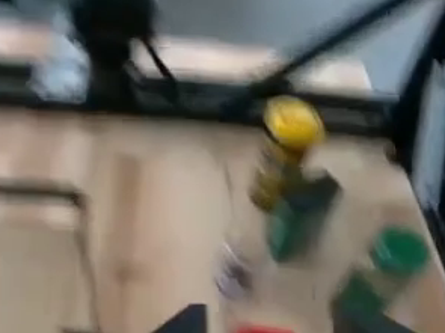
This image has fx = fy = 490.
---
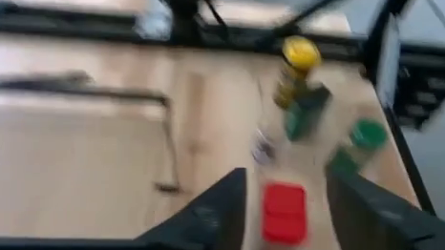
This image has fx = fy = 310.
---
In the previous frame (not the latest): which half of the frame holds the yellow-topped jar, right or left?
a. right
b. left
a. right
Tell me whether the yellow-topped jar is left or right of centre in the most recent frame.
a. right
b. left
a. right
